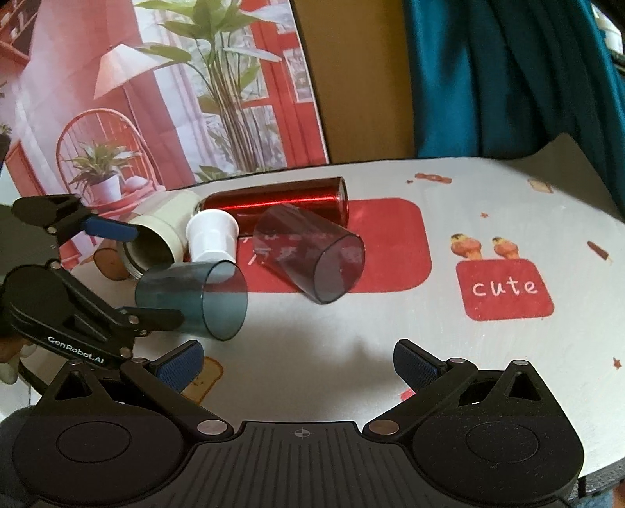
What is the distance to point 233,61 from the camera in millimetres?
557

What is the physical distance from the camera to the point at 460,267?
251 millimetres

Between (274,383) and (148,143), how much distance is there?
0.801 m

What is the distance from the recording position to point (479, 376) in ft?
0.252

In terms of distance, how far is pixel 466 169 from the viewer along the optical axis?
15.80 inches

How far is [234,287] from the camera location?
0.254 m

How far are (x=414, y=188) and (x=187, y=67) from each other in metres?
0.630

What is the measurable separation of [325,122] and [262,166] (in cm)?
21.1

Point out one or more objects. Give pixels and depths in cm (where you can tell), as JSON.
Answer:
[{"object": "dark red translucent cup", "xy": [313, 260], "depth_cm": 22.3}, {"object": "shiny red bottle", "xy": [277, 199]}, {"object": "white cup", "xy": [213, 238], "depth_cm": 29.3}, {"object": "brown cup", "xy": [108, 266], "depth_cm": 35.3}, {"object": "patterned tablecloth", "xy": [488, 219], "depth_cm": 29.4}, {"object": "cream cup", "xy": [160, 235], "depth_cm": 29.5}]

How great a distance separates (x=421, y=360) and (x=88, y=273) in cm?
54.0

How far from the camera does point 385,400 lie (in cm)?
17.8

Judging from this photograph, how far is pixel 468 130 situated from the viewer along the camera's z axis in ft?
1.352

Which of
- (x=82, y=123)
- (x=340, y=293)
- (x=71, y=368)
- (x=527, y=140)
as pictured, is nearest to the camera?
(x=71, y=368)

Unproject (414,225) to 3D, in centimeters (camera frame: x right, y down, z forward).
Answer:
(12.8, -5.5, 31.6)

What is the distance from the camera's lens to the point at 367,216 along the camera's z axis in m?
0.349

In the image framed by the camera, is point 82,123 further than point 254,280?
Yes

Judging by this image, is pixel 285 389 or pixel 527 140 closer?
pixel 285 389

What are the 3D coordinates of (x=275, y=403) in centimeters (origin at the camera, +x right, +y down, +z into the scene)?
(-1.9, 9.3, 19.5)
